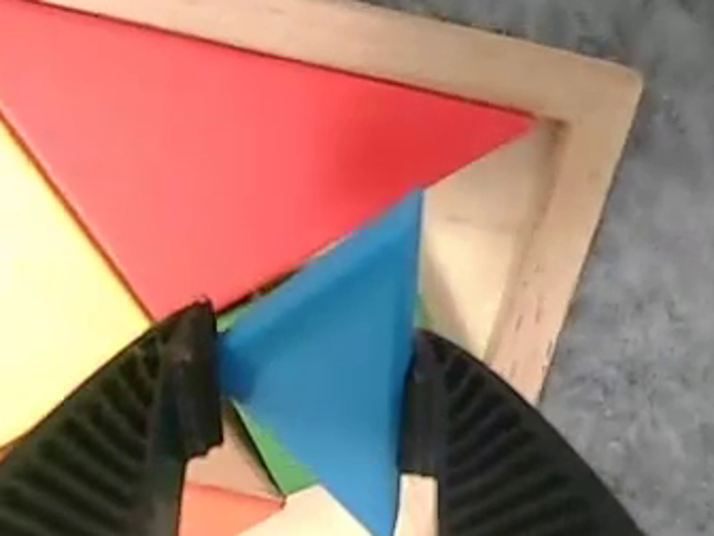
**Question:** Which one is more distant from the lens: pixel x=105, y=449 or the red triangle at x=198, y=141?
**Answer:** red triangle at x=198, y=141

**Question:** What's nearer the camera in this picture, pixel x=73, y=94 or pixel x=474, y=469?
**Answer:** pixel x=474, y=469

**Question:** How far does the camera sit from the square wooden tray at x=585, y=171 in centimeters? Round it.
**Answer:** 16

